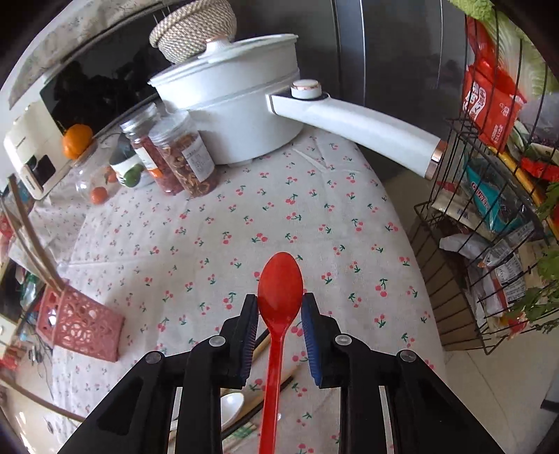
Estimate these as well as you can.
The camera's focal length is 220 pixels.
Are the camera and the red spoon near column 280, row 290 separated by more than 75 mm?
yes
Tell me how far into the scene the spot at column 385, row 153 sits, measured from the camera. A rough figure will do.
approximately 172 mm
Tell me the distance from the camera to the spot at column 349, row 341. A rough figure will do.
approximately 78 mm
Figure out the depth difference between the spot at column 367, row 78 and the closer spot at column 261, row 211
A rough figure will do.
approximately 43 mm
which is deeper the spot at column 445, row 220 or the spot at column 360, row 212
the spot at column 445, row 220
